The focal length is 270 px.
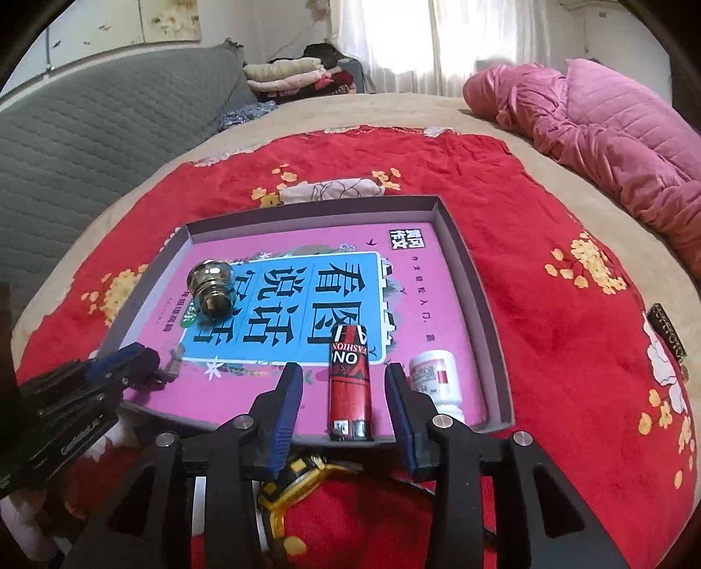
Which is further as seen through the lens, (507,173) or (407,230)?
(507,173)

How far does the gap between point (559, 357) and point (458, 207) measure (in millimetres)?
209

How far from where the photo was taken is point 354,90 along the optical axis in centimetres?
179.2

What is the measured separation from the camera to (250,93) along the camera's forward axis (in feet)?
4.24

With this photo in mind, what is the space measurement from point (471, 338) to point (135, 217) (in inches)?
23.38

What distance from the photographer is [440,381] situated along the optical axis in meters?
0.12

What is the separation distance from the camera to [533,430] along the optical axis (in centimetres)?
12.0

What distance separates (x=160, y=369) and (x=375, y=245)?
0.722ft

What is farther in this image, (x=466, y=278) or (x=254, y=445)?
(x=466, y=278)

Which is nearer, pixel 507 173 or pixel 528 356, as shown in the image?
pixel 528 356

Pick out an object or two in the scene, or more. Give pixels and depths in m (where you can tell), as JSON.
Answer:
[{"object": "red lighter", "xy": [350, 385], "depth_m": 0.146}, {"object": "puffy pink quilt", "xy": [613, 135]}, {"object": "small white bottle", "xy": [433, 376], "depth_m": 0.127}, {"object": "grey tray", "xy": [477, 314], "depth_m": 0.160}, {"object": "pink book", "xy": [419, 271], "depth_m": 0.217}]

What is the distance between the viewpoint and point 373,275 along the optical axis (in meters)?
0.22

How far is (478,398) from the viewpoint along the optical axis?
0.14 metres

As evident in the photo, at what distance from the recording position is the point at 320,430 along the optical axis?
14.1 centimetres

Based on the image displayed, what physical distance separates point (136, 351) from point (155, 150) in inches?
38.59

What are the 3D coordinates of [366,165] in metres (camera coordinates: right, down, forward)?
(0.034, -0.214, 0.391)

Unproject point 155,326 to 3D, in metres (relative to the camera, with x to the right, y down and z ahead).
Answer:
(-0.180, 0.025, 0.211)

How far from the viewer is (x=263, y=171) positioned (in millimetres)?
400
